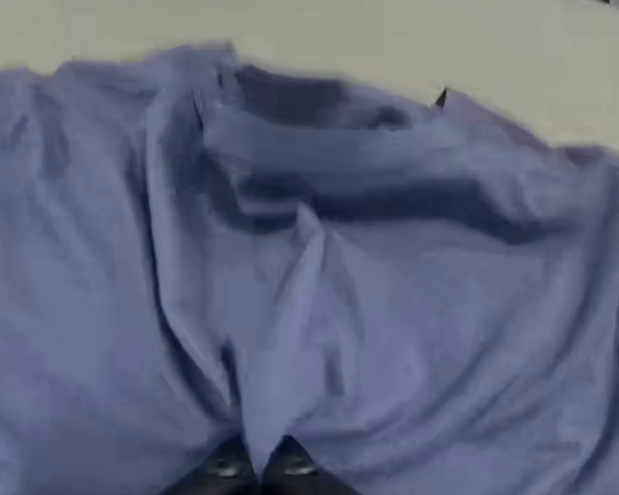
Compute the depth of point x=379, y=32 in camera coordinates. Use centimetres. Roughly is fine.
30 cm
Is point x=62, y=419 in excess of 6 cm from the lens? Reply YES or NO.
YES
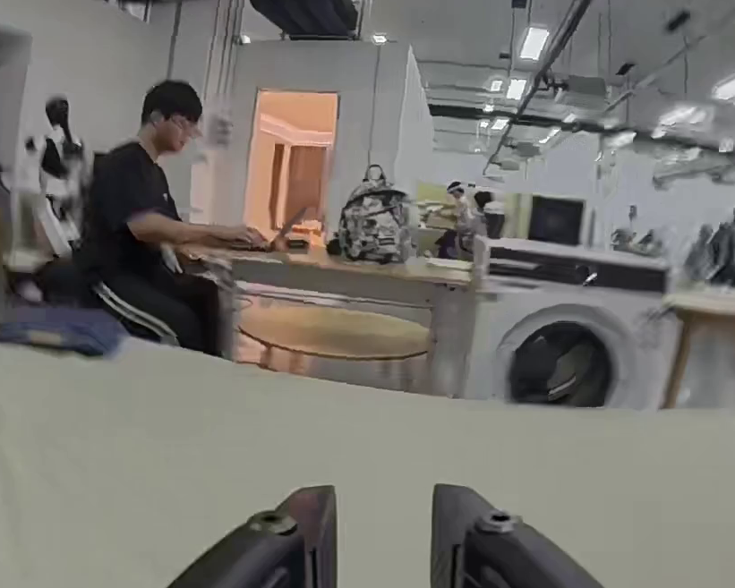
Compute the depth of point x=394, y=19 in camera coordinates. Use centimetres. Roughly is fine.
811 cm
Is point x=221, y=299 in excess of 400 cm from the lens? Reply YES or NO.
NO
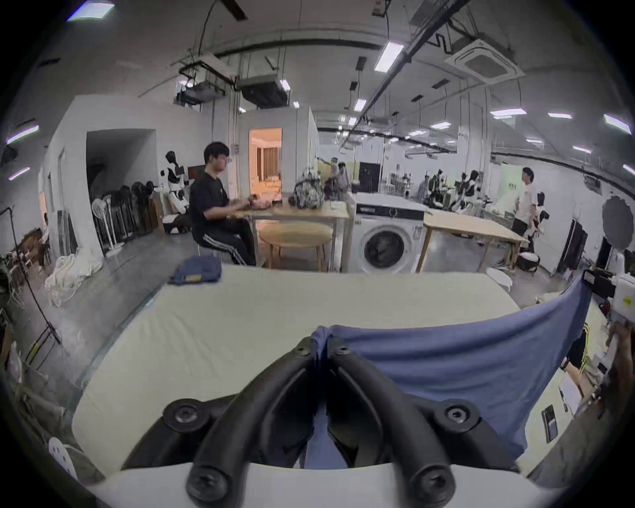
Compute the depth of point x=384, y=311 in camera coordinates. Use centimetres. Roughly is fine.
74 cm
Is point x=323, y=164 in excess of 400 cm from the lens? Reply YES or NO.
YES
